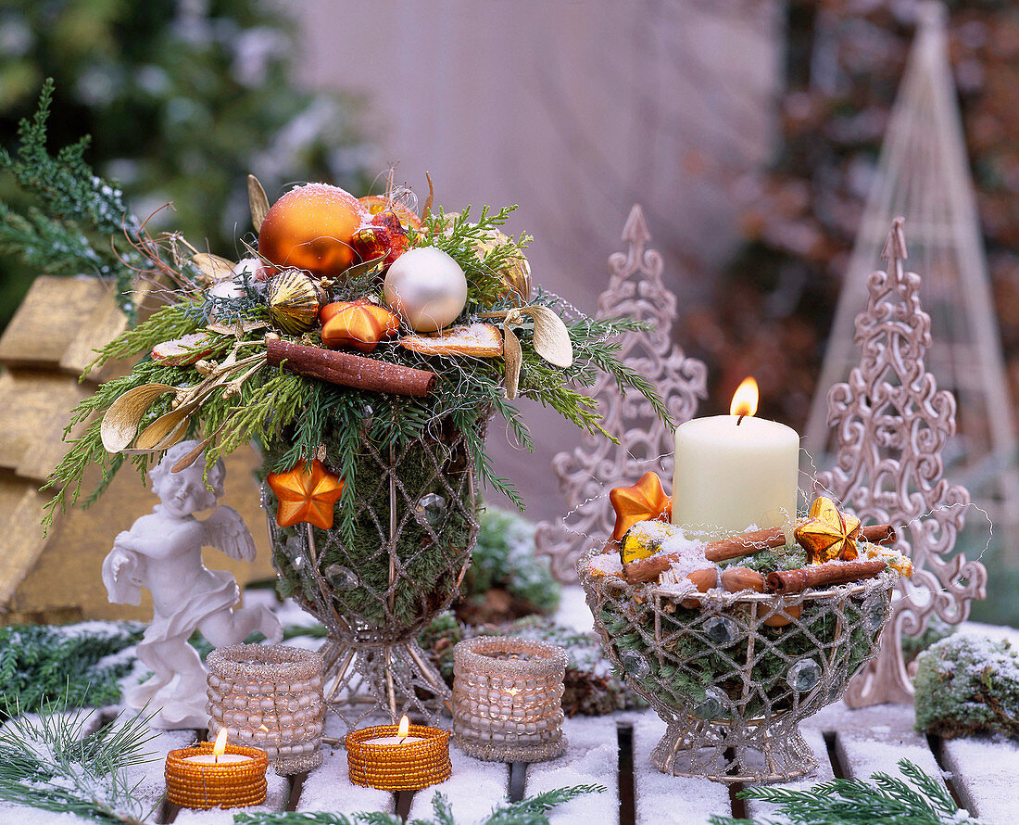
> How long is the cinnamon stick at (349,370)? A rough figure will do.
9 centimeters
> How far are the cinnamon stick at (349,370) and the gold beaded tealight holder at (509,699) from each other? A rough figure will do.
21 centimeters
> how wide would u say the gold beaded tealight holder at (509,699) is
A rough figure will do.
6 centimeters
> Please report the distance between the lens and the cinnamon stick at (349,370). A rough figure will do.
83 centimeters
